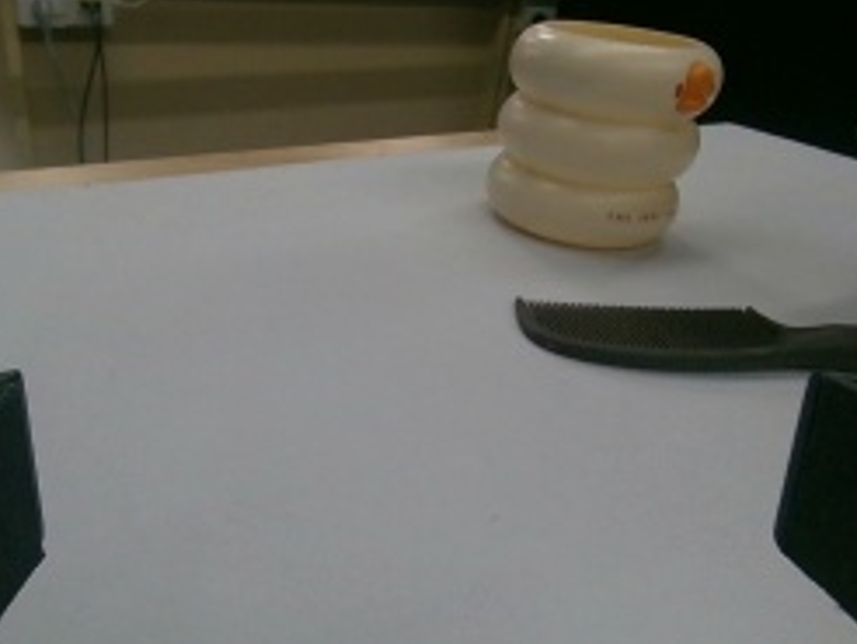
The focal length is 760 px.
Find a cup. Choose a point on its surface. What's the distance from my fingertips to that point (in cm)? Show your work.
Where the fingertips would meet: at (394, 400), depth ≈ 11.2 cm
Cup: at (618, 81), depth ≈ 34.7 cm
Forward = object depth - fingertip depth = 34.7 - 11.2 = 23.5 cm
Right of the fingertips ≈ 12.4 cm
Down from the fingertips ≈ -14.3 cm
Straight-line distance = sqrt(forward^2 + right^2 + down^2) = sqrt(23.5^2 + 12.4^2 + (-14.3)^2) = 30.2 cm
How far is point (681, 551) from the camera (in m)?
0.207
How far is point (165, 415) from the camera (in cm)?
24.2
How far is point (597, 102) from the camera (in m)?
0.355
